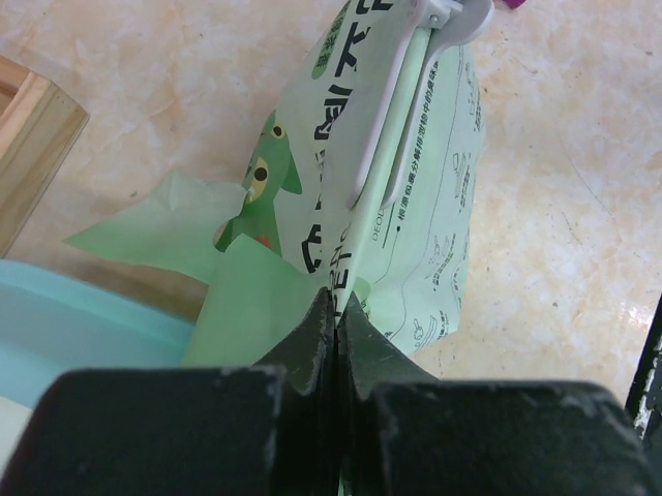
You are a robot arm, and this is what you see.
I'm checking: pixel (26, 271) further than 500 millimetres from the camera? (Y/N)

N.

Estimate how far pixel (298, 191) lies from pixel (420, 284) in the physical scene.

About 7 centimetres.

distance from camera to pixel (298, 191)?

About 18 centimetres.

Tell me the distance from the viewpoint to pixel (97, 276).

About 31 centimetres.

